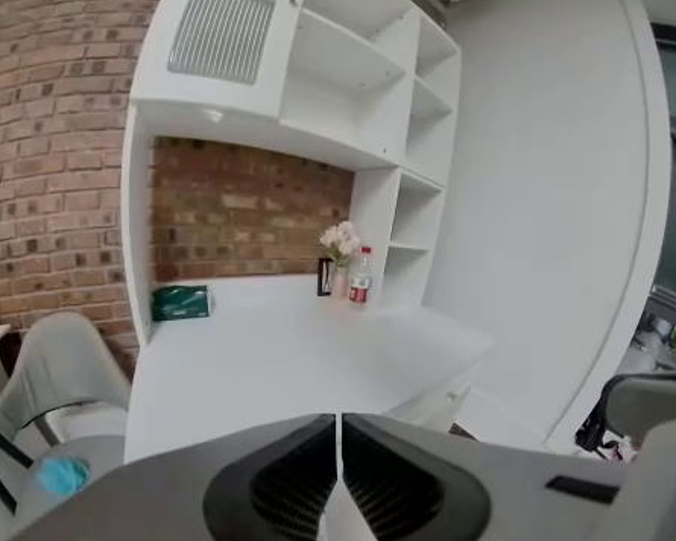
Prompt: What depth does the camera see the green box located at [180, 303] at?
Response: About 22.2 inches.

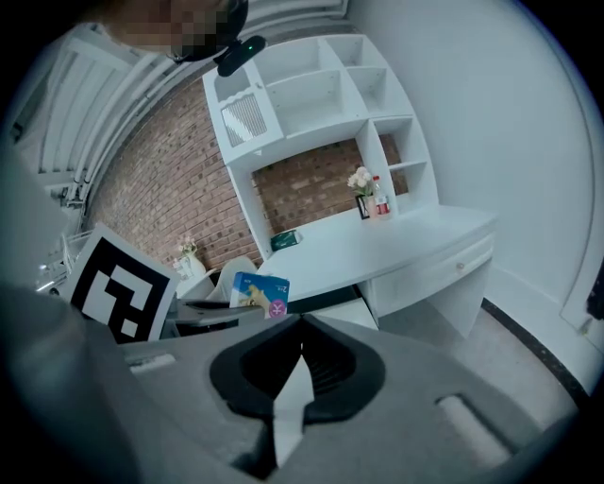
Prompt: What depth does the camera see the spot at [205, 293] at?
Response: About 34.7 inches.

